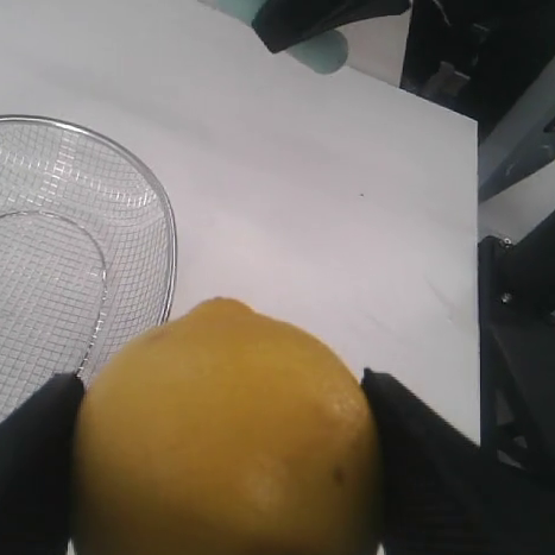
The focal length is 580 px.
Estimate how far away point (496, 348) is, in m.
0.498
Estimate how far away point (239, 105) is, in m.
0.622
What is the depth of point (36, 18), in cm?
62.7
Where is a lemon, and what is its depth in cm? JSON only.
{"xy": [228, 456], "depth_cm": 8.6}
